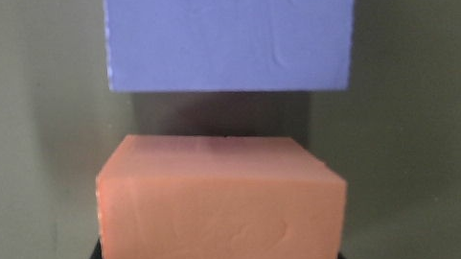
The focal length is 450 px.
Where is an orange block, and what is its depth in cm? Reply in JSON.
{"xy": [220, 228], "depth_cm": 11.2}
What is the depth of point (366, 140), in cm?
17.9
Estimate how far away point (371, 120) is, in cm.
17.8
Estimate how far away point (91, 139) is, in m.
0.17
